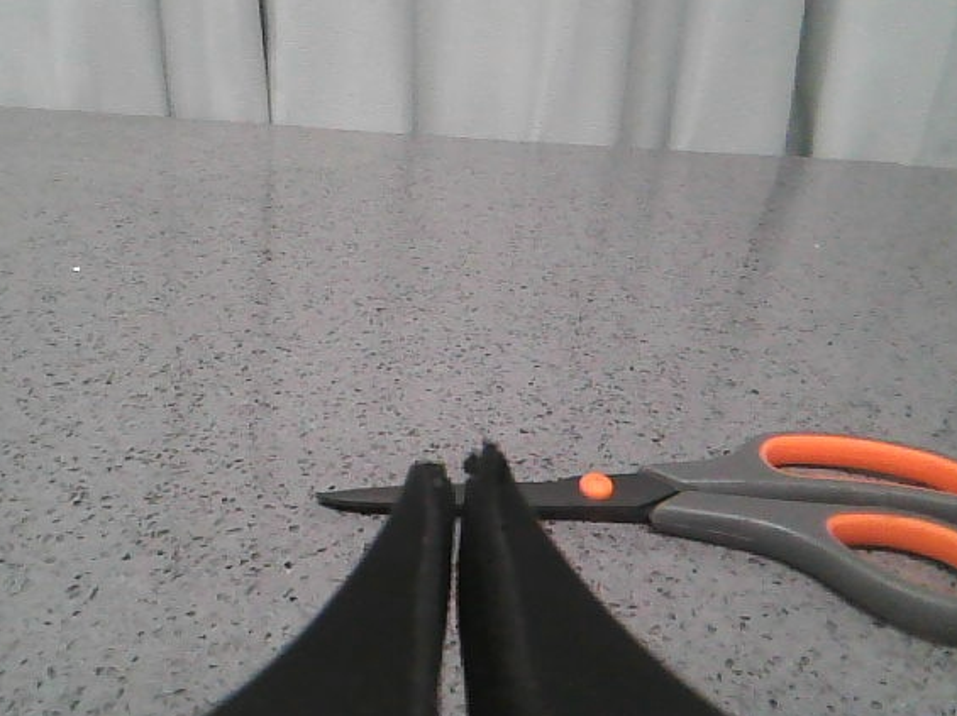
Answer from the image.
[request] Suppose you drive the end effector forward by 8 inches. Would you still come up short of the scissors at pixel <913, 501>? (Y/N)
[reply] N
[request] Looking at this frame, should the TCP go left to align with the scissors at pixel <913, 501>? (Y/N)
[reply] N
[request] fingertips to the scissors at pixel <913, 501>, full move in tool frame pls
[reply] 5.4 inches to the right, 3.0 inches down, 4.5 inches forward
